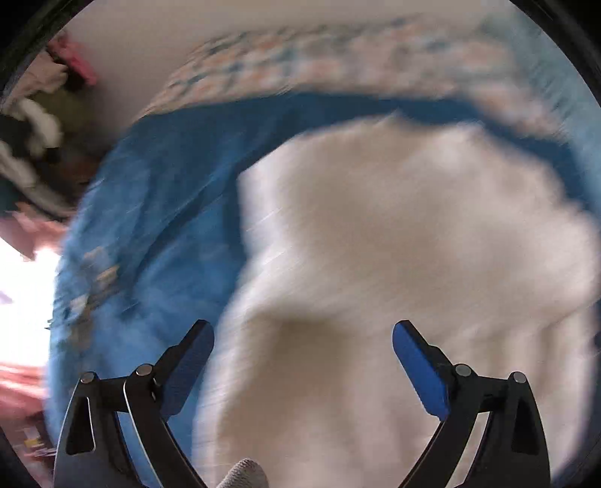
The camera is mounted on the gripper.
How far into the scene is the spot at pixel (352, 213), counting from the camera? Reply in plain English.
Close to 22.3 cm.
Check whether the spot at pixel (321, 123) lies at a greater depth than the fleecy cream garment at (394, 244). True or false?
True.
Is the spot at pixel (462, 368) in front of the spot at pixel (257, 198), as seen from the camera? True or false?
True.
So how far away from us is the spot at pixel (156, 321) in this picture? Reply in plain English.
About 24.8 cm.
What distance is the spot at pixel (343, 184) from the camera at? Reply in plain English.
The camera is 23.4 cm from the spot at pixel (343, 184).
